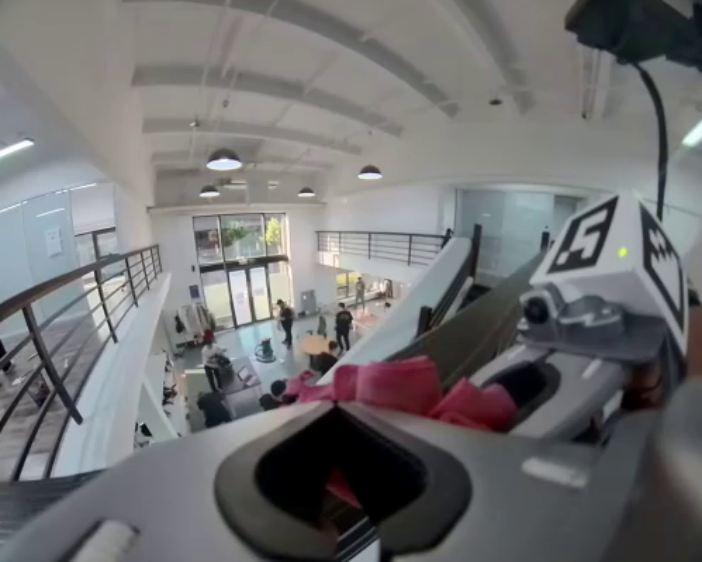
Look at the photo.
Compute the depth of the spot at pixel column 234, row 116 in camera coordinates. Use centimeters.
The spot at pixel column 234, row 116 is at a depth of 329.5 centimeters.

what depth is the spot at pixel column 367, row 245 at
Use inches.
Along the camera's viewing axis, the spot at pixel column 367, row 245 is 262.3 inches out.

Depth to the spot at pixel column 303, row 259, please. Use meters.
From where the picture was taken, the spot at pixel column 303, row 259 is about 8.354 meters away.

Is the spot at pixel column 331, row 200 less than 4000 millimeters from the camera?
No

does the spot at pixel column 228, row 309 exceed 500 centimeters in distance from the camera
Yes

